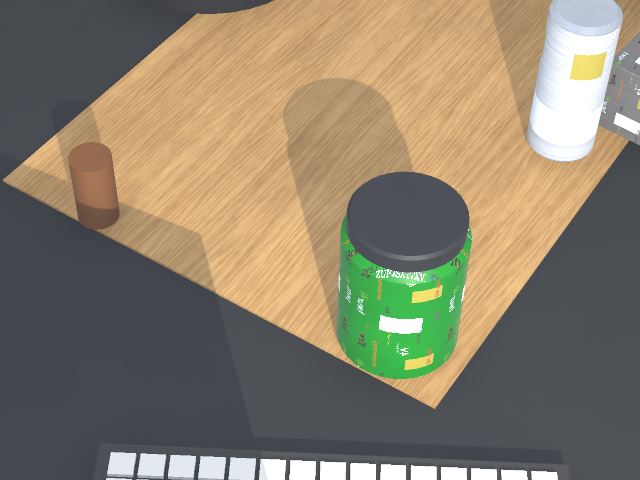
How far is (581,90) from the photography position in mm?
987

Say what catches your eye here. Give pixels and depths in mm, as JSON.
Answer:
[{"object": "can", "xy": [573, 77], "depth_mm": 979}, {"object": "cylinder", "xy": [94, 185], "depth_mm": 956}]

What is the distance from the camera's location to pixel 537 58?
3.719 ft

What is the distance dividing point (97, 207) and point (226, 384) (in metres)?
0.174

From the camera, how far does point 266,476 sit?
830mm

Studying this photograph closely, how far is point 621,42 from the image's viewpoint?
1.150 meters

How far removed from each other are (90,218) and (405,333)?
26.8cm

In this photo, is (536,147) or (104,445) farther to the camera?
(536,147)

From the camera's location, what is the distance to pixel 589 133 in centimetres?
102.7

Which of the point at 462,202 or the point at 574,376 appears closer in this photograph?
the point at 462,202

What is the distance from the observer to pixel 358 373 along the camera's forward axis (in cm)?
90.7

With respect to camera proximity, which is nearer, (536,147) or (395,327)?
(395,327)

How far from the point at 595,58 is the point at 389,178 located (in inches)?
8.36

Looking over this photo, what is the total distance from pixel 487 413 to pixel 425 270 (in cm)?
12.7

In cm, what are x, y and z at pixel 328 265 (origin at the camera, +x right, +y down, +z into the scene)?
(0.6, 1.9, 97.0)

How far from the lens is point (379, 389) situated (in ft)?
2.947

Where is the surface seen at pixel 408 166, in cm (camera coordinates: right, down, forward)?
(6.9, -5.8, 104.1)

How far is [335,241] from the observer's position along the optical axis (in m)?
0.986
